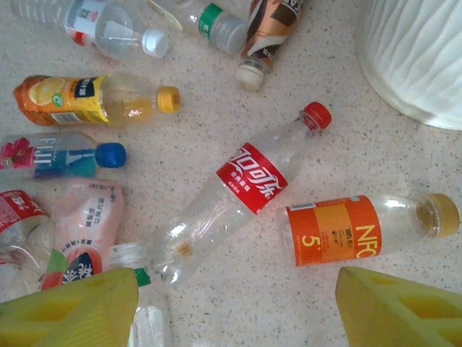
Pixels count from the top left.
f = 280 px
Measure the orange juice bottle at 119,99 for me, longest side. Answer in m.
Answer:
Probably 0.201 m.
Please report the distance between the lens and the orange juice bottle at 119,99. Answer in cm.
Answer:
Roughly 33.0 cm from the viewpoint.
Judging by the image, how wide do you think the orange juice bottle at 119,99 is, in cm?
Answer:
It measures about 5.3 cm.
